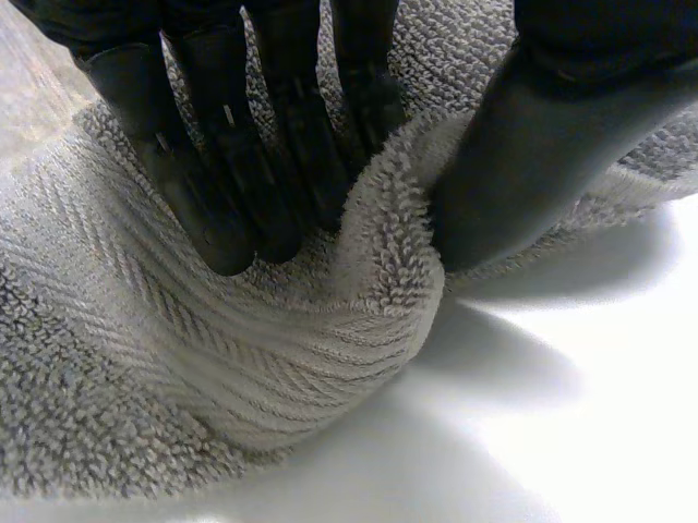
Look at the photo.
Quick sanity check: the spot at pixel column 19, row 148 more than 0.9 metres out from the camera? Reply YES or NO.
NO

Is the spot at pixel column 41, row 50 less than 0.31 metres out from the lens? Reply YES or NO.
NO

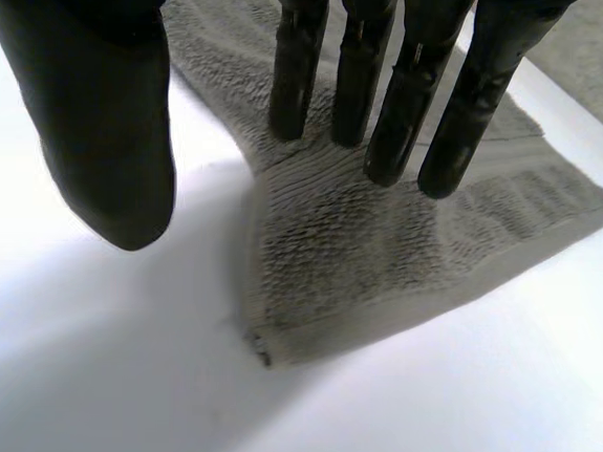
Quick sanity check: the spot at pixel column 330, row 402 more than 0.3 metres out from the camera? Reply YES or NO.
NO

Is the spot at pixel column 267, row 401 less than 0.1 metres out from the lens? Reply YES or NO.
NO

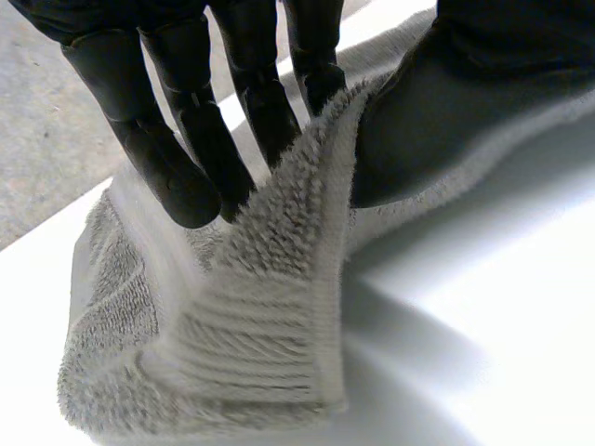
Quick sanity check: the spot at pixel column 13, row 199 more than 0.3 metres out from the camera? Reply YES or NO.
YES

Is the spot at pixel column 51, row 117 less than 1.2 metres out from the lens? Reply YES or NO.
YES

